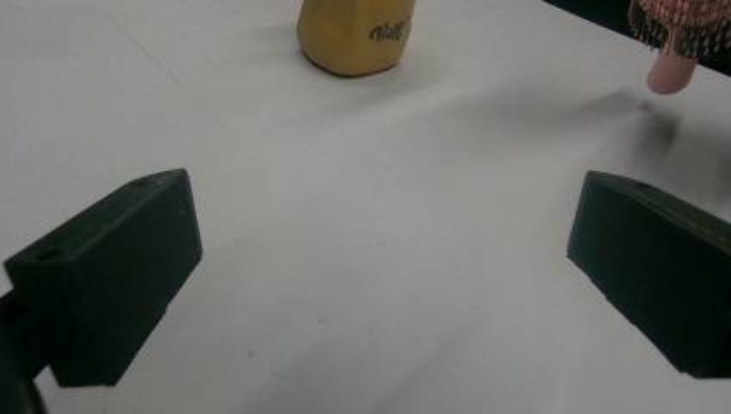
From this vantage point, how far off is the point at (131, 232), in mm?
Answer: 65 mm.
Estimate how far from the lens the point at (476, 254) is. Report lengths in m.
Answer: 0.177 m.
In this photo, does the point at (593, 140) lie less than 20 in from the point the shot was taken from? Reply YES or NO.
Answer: YES.
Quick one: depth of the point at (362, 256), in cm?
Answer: 16.4 cm.
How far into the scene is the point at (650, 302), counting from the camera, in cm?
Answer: 7.0 cm.
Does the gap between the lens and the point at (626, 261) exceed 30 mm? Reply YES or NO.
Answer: YES.
